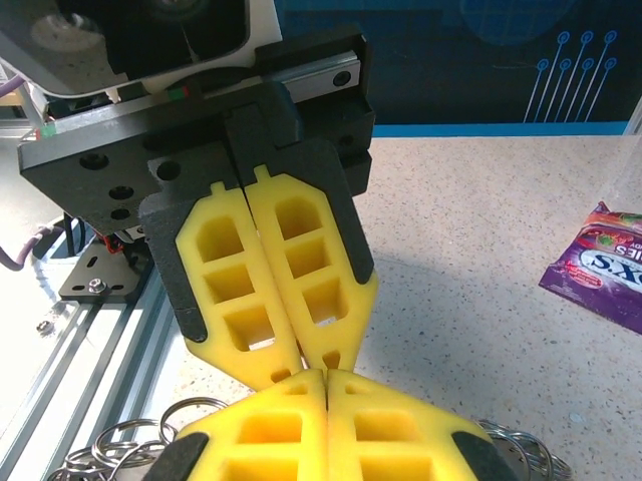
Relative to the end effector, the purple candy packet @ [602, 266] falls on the right.
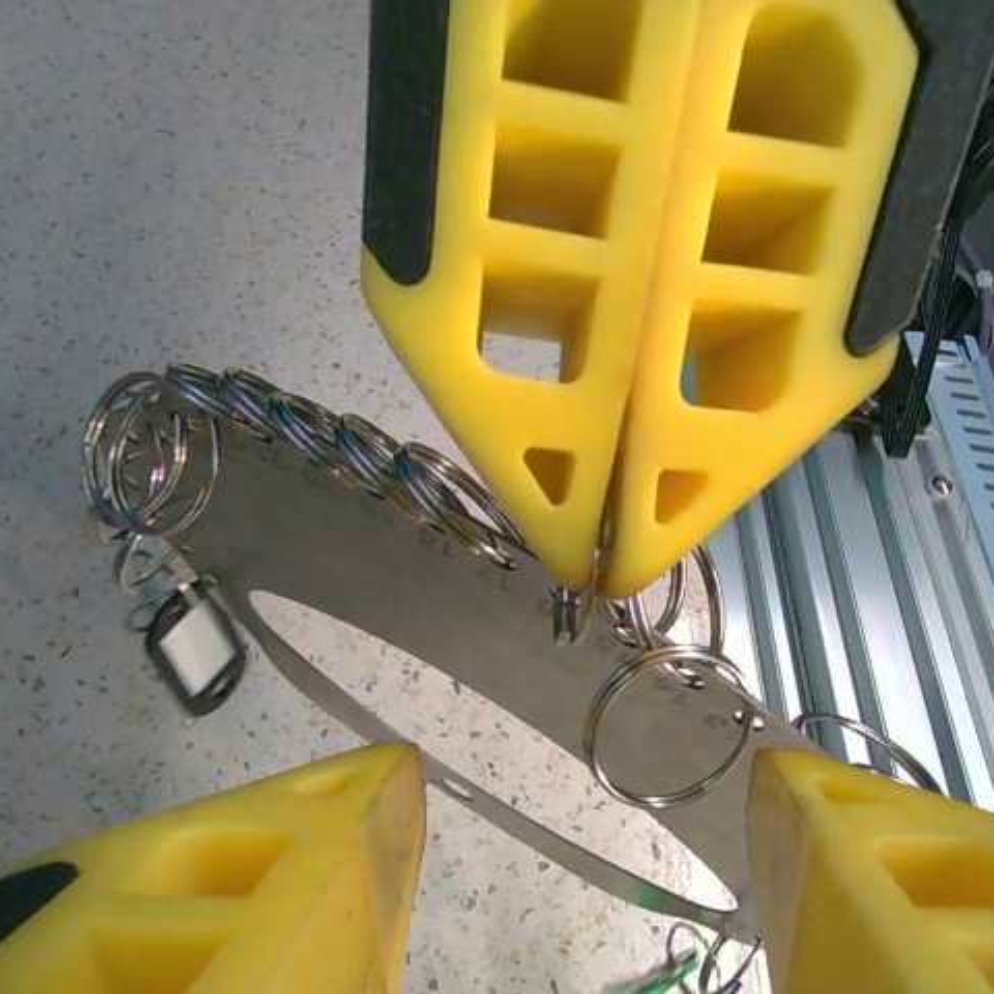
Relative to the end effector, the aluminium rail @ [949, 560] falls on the right.
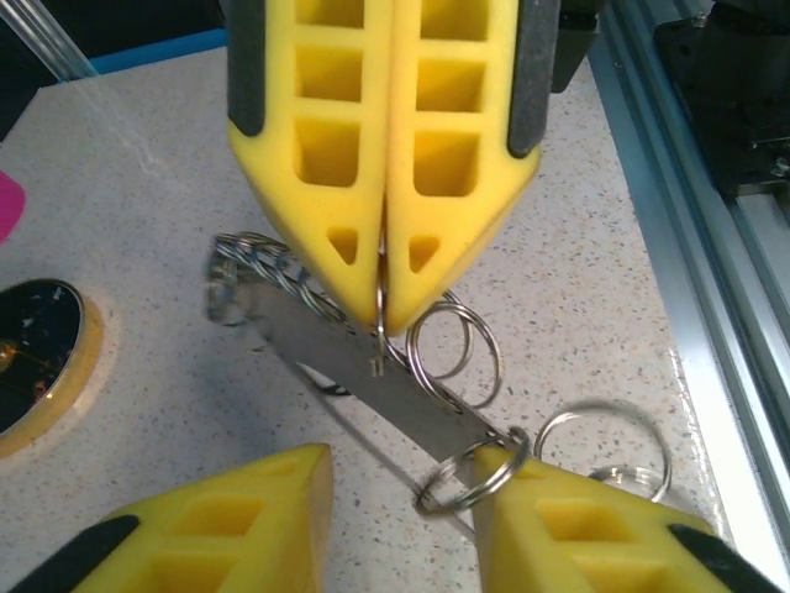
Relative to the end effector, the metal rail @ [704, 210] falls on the right.
